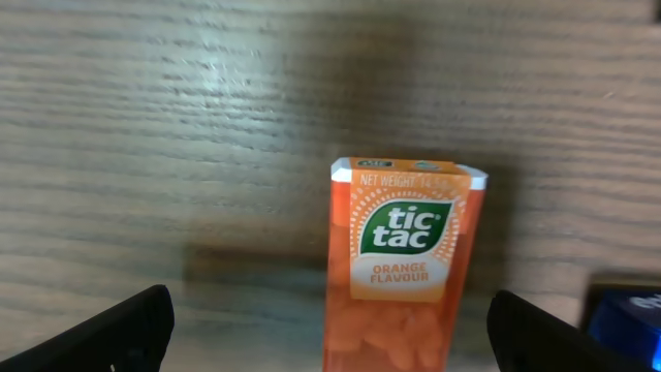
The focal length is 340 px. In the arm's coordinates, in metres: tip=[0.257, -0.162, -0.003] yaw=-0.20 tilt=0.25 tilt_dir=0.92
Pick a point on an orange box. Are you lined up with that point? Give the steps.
Orange box: pixel (405, 202)
Where the gripper would land: (324, 310)
Offset right in the image ≈ 0.018 m
Offset up in the image ≈ 0.035 m
Image right, in the arm's axes = (cos(yaw), sin(yaw)) = (cos(-0.20), sin(-0.20)) = (0.980, -0.199)
Image up, in the arm's axes = (-sin(yaw), cos(yaw)) = (0.199, 0.980)
Move = offset right * image right + offset up * image up = 0.018 * (0.980, -0.199) + 0.035 * (0.199, 0.980) = (0.025, 0.031) m
Goal = tip + move = (0.257, -0.162) + (0.025, 0.031) = (0.282, -0.131) m
Distance to move = sqrt(0.025^2 + 0.031^2) = 0.040 m
Lined up (within 0.02 m)? 0.040 >= 0.02, so no
